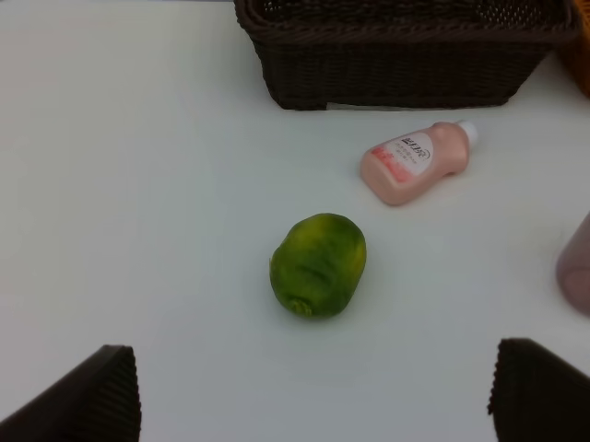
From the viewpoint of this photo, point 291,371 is 0.363 metres away.
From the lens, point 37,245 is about 0.412 metres away.
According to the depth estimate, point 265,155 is 0.480 metres from the camera.
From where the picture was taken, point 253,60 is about 0.558 metres away.
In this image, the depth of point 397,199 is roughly 0.437 metres.
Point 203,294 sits 0.394 metres from the camera.
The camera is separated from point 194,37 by 0.576 metres.
